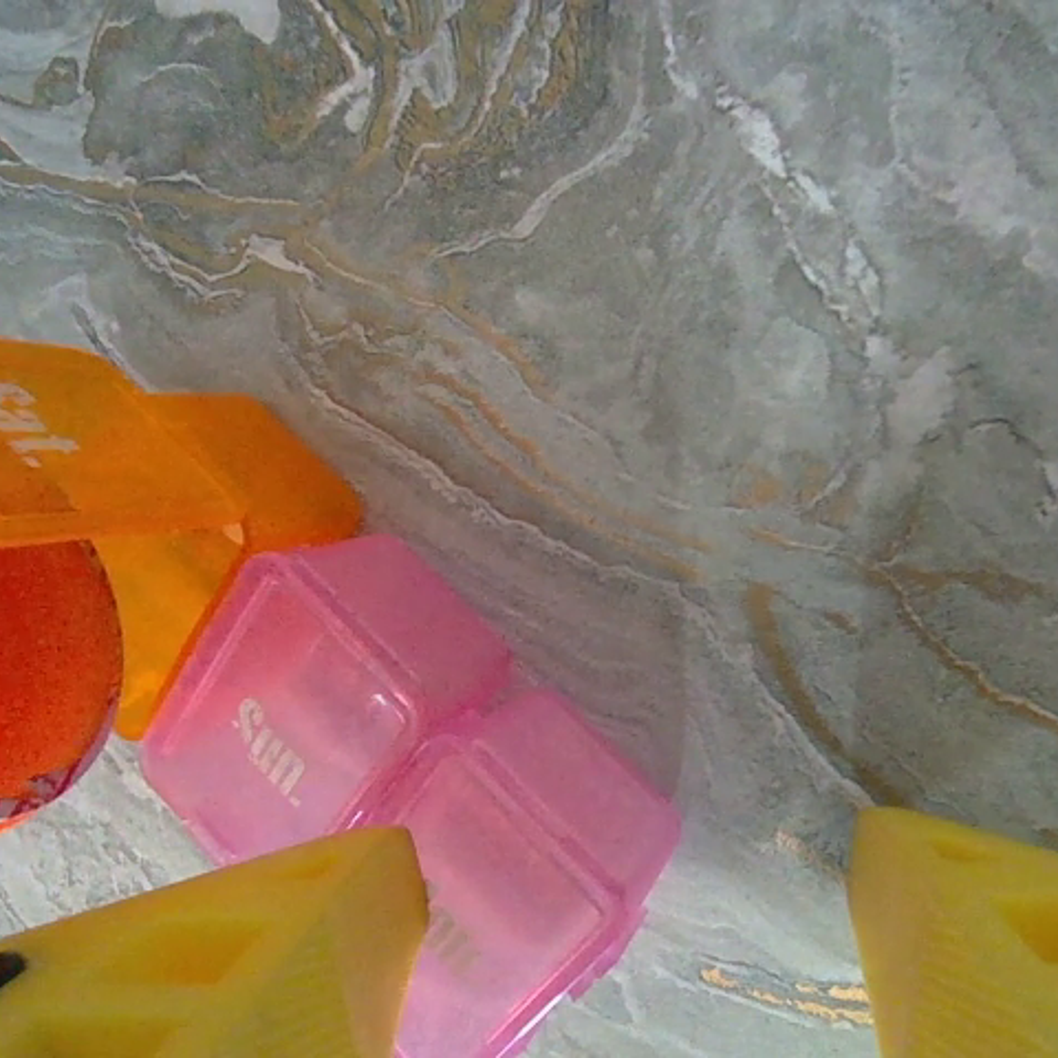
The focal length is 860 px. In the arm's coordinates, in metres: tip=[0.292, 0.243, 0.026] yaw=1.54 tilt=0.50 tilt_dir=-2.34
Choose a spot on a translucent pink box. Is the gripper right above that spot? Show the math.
Translucent pink box: pixel (347, 695)
Where the gripper would land: (632, 855)
Offset right in the picture: about -0.029 m
Offset up in the picture: about 0.018 m
Picture right, in the arm's axes = (cos(yaw), sin(yaw)) = (cos(1.54), sin(1.54)) = (0.031, 1.000)
Picture up, in the arm's axes = (-sin(yaw), cos(yaw)) = (-1.000, 0.031)
Move = offset right * picture right + offset up * picture up = -0.029 * (0.031, 1.000) + 0.018 * (-1.000, 0.031) = (-0.019, -0.028) m
Target = tip + move = (0.292, 0.243) + (-0.019, -0.028) = (0.273, 0.215) m
Length of the move = sqrt((-0.019)^2 + (-0.028)^2) = 0.034 m
Lined up (within 0.02 m)? 0.034 >= 0.02, so no
